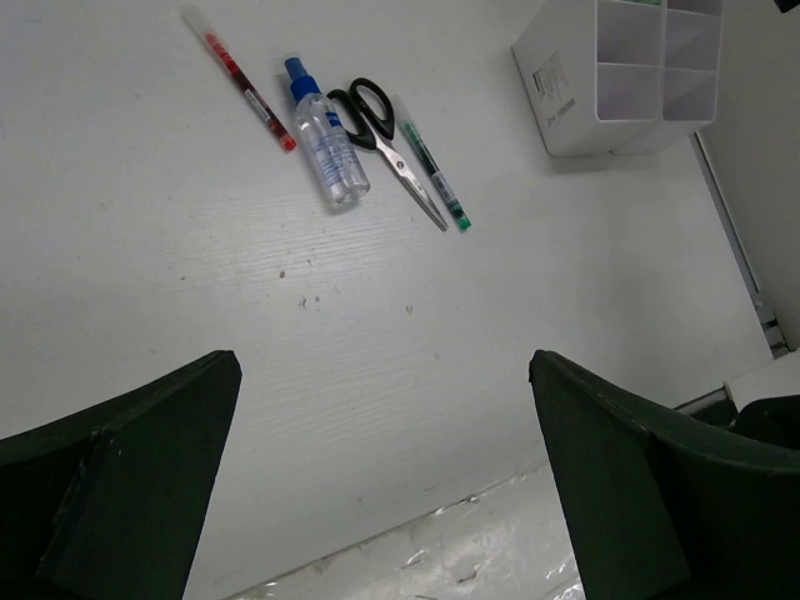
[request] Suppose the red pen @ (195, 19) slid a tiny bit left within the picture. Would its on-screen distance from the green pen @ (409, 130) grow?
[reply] yes
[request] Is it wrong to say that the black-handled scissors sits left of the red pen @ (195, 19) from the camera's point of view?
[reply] yes
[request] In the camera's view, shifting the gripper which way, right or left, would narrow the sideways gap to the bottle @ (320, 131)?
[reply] left
